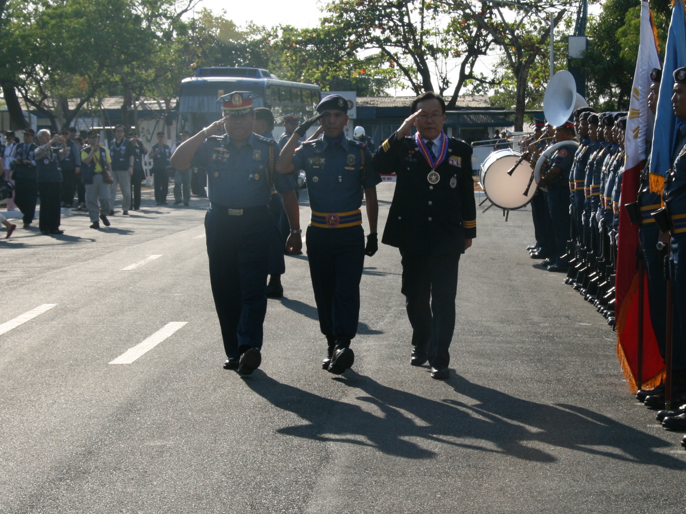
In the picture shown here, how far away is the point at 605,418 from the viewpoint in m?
7.28

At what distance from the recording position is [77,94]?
6985 cm

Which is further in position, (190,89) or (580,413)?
(190,89)

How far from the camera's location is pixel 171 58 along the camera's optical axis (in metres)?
51.5

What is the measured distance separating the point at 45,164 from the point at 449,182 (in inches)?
598

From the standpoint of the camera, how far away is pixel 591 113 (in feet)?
46.3

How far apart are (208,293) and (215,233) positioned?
4288 mm

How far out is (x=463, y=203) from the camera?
902 cm

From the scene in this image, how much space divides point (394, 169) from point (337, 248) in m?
0.76

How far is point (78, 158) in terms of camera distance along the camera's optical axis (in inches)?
1009

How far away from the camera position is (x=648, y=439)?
6.71m

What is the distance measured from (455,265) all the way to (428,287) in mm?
275

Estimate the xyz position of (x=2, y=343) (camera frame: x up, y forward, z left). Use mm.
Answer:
(-731, 10013, 2865)

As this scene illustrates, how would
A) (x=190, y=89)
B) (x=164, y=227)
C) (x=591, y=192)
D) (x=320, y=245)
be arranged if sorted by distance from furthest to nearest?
(x=190, y=89) > (x=164, y=227) > (x=591, y=192) > (x=320, y=245)

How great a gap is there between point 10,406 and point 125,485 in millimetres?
2149

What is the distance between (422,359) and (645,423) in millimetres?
2341

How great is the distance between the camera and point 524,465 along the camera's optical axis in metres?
6.17

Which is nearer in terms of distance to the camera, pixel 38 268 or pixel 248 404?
pixel 248 404

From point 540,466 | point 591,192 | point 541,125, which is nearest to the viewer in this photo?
point 540,466

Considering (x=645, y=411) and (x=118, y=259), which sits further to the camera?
(x=118, y=259)

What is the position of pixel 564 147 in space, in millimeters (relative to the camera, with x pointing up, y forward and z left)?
(1439, 15376, -2911)

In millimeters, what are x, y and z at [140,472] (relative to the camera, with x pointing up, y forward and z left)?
(-1101, 5996, 1028)

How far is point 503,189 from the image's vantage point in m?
16.5
